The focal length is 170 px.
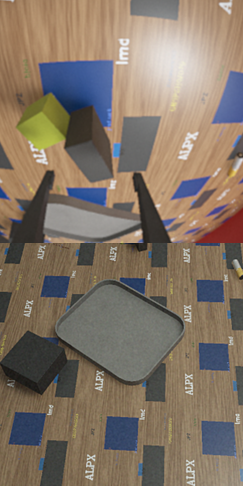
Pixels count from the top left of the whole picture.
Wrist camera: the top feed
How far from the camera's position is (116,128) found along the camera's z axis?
0.212 m

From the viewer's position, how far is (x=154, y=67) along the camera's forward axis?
0.169m

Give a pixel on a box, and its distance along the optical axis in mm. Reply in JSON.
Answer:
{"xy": [87, 146], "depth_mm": 144}

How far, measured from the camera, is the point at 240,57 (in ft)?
0.562

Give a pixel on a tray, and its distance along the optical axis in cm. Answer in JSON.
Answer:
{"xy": [86, 222], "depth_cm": 39.1}

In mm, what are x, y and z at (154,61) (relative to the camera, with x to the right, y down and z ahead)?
(35, -61, 165)

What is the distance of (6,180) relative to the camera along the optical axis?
261 mm

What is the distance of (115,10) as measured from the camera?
0.131m

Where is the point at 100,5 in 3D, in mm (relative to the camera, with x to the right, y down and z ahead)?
(-16, -102, 126)

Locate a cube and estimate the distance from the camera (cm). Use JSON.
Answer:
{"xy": [44, 122], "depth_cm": 14.8}

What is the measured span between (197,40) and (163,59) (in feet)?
0.144

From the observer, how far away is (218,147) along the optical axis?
26.8 cm

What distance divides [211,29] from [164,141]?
15.7 centimetres

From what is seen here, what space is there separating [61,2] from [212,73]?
0.586 feet

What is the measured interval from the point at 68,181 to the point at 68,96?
6.54 inches

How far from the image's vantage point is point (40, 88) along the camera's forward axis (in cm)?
16.6

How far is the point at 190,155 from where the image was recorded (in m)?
0.267

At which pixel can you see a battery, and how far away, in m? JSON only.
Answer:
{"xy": [235, 164], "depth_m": 0.292}
